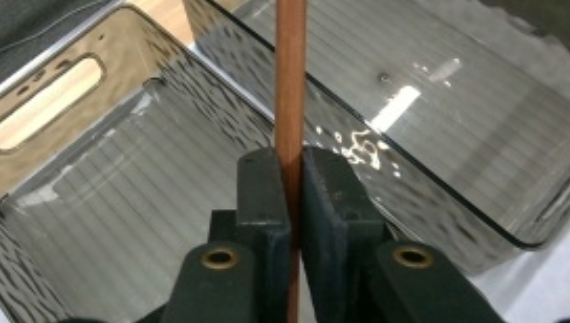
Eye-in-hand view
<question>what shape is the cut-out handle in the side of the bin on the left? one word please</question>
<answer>oval</answer>
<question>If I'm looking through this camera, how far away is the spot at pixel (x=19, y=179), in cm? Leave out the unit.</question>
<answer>29.8</answer>
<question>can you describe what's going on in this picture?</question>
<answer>a black gripper is holding a thin brown stick upright in the view, over two see-through grey plastic bins. the bins have rippled sides and ribbed bottoms, and they look empty. light is reflecting off the shiny plastic of the bin on the right.</answer>
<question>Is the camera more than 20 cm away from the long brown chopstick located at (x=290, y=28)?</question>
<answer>no</answer>
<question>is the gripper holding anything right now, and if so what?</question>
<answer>yes, it's holding a thin brown stick that looks like wood between its black jaws.</answer>
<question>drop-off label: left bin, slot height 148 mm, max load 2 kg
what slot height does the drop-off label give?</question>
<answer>the label gives a slot height of 148 mm.</answer>
